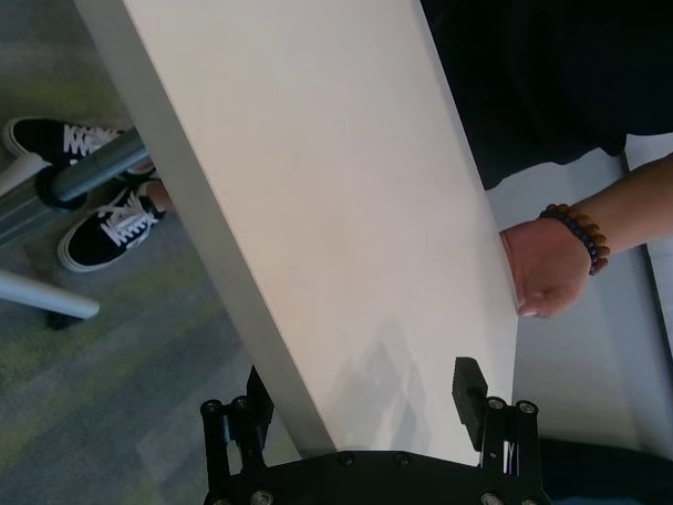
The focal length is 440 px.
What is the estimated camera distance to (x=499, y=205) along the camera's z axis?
133.0 centimetres

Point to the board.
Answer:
[314,182]

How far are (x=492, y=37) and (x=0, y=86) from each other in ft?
2.738

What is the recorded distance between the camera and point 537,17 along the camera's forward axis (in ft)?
1.519

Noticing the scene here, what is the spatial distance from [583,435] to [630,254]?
62.2cm

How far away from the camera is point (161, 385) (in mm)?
910

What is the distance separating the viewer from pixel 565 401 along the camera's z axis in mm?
1403

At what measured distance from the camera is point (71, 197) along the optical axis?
16.18 inches

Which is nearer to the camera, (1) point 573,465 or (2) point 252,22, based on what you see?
(2) point 252,22

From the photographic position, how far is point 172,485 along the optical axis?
88.0cm

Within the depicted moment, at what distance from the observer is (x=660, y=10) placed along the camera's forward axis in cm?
41.5

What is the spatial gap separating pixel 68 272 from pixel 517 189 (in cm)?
116.5

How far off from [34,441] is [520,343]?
4.220ft

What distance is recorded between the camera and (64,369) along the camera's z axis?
30.08 inches

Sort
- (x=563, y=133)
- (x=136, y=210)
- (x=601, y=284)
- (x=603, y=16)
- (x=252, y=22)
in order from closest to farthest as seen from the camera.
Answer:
1. (x=252, y=22)
2. (x=603, y=16)
3. (x=563, y=133)
4. (x=136, y=210)
5. (x=601, y=284)

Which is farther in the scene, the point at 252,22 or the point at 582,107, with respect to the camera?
the point at 582,107

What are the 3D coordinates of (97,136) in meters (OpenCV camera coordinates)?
(-0.453, -0.220, 0.821)

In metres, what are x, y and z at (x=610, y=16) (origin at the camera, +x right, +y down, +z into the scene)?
(0.274, -0.237, 0.432)
